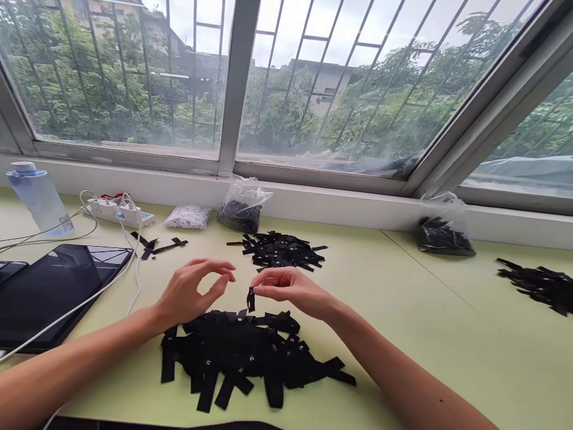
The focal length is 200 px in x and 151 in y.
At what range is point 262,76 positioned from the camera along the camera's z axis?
490.8cm

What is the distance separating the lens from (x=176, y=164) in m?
0.635

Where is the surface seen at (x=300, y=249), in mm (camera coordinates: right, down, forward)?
(33, 116, 539)

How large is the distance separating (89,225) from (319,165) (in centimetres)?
89.3

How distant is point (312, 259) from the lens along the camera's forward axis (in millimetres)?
533

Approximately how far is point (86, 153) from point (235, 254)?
694mm

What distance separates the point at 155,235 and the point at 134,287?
18.9cm

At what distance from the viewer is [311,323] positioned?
357 mm

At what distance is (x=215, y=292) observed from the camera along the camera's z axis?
26.3cm

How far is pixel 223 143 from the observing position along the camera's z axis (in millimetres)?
583

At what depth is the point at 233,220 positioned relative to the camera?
20.62 inches

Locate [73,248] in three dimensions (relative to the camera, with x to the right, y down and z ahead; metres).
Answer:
(-0.562, 0.120, 0.414)

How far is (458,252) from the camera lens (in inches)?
29.37

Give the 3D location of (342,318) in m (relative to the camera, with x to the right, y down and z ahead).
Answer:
(0.074, 0.192, 0.309)

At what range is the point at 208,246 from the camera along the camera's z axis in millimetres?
482
